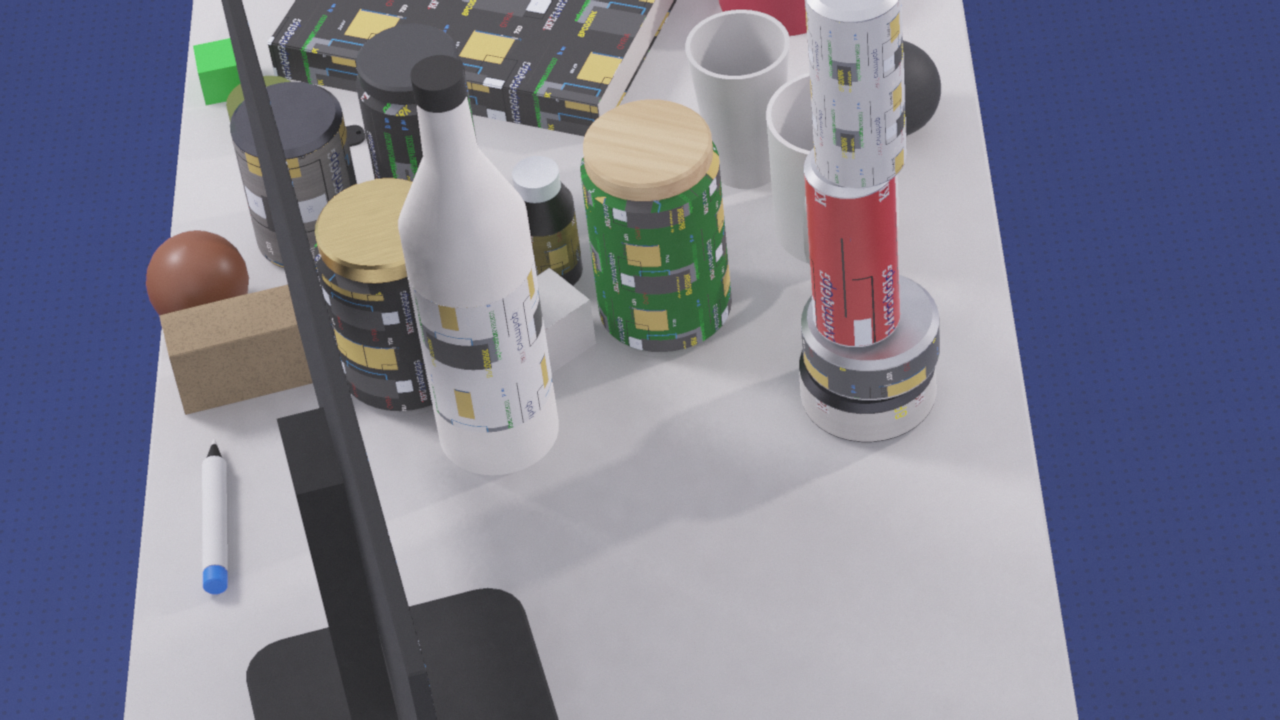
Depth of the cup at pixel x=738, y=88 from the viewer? Somewhere near 6.7 feet.
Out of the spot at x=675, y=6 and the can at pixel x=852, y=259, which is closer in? Pretty sure it's the can at pixel x=852, y=259.
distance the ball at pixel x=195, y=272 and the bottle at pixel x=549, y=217 Close to 0.8 feet.
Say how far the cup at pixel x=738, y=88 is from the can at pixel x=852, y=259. Best guess: 0.7 feet.
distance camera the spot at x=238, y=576 Roughly 6.3 feet from the viewpoint.
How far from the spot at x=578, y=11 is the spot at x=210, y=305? Straight line: 1.2 feet.
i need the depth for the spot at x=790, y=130 It's 6.8 feet away.
